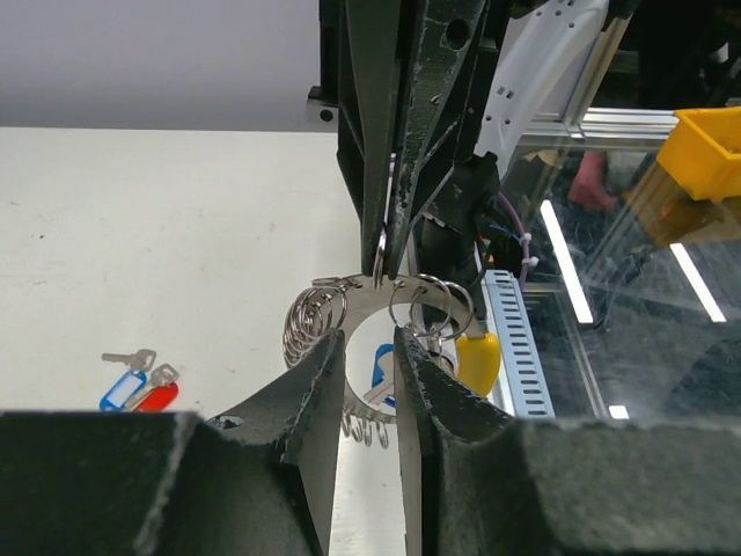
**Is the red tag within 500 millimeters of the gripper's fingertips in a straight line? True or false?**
True.

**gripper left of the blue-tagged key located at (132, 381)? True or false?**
False.

